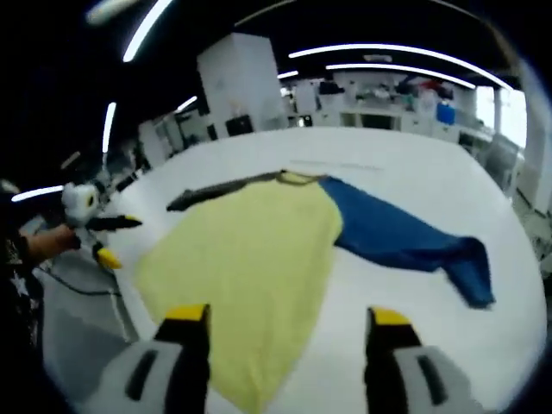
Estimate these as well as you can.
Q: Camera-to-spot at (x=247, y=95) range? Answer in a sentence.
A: The spot at (x=247, y=95) is at a depth of 2.232 meters.
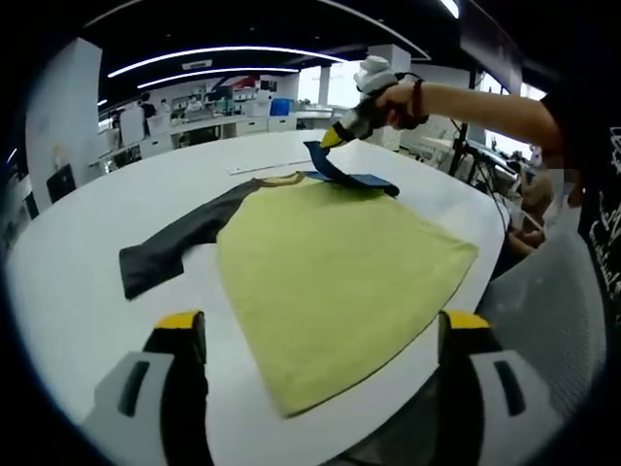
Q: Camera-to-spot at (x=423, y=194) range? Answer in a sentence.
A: The spot at (x=423, y=194) is at a depth of 0.481 meters.
